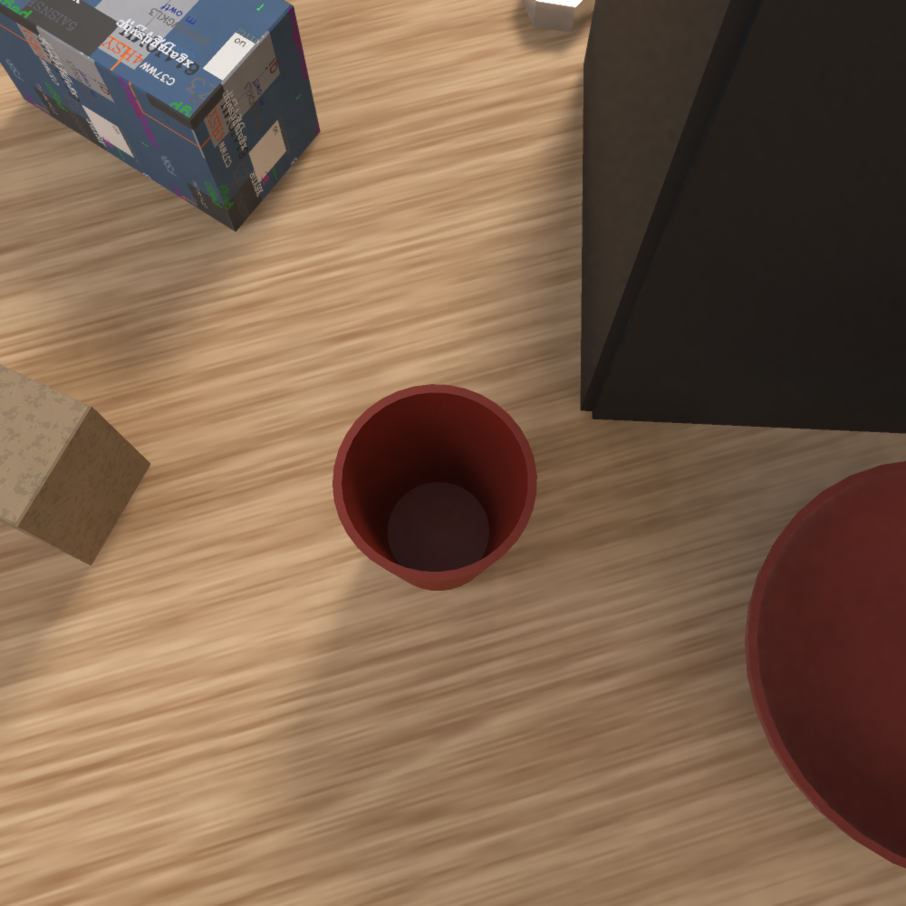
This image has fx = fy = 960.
Can you tell how far the cup located at (435, 485) is from the camera? -> Approximately 0.393 m
What is the Euclidean distance between the box located at (172, 89) and the cup located at (435, 485)? -> Approximately 0.181 m
What distance separates the point at (256, 11) from the camera? -> Approximately 0.371 m
Tell me the distance from the viewpoint to the box located at (172, 89). -> Approximately 0.360 m
